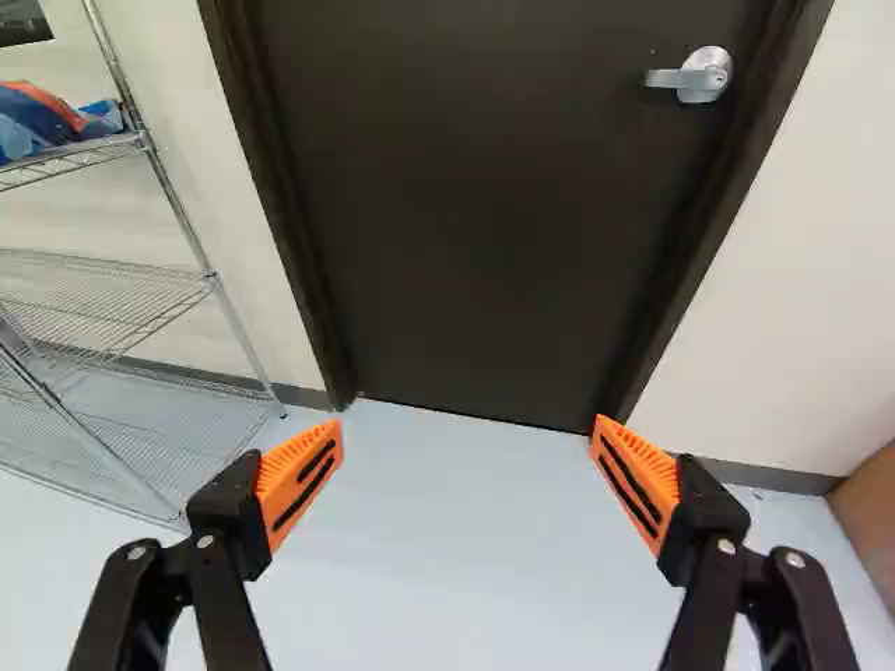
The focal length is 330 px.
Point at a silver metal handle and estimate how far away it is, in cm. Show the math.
Position in the image: (704, 76)
Opposite edges: (684, 64), (701, 102)
Apparent span = √((701 − 684)² + (102 − 64)²) = 42 px
Physical span ≈ 6.3 cm
Depth = focal length × physical span ÷ apparent span = 330 × 6.3 ÷ 42 = 49.5 cm
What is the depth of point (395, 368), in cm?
107.5
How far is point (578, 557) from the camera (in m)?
0.84
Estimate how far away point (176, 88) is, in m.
0.64
